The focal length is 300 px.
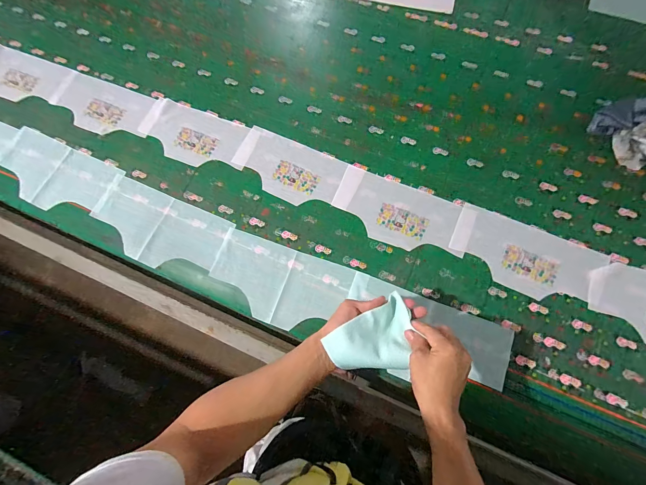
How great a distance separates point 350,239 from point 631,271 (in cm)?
53.1

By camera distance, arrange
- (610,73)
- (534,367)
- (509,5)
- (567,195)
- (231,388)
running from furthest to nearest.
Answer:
(509,5) > (610,73) > (567,195) > (534,367) > (231,388)

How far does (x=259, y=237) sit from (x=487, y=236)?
46.2 cm

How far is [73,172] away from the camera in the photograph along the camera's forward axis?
0.68 meters

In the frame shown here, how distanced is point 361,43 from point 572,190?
58.2cm

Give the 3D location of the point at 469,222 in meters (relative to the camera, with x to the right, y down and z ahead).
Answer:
(0.297, -0.039, 0.612)

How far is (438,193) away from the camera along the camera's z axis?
2.095ft

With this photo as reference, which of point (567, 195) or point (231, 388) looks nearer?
point (231, 388)

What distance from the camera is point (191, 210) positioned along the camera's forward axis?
65.6 cm

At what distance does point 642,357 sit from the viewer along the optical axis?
0.53m

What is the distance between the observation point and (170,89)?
74.2 cm

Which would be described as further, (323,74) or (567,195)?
(323,74)

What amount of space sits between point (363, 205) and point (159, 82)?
59.9 centimetres

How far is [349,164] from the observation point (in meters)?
0.66

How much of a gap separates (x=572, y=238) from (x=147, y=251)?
0.86 metres

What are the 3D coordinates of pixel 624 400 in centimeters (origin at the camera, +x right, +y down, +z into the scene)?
(51.7, 27.2, 51.9)

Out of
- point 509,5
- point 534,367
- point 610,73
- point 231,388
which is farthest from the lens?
point 509,5

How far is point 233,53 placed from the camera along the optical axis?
0.77 m

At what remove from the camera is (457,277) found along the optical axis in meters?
0.59

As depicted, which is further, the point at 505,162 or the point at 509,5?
the point at 509,5

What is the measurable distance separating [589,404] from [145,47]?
1.25m

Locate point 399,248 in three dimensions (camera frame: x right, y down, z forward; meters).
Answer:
(0.155, 0.011, 0.612)

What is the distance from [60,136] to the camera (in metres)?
0.73
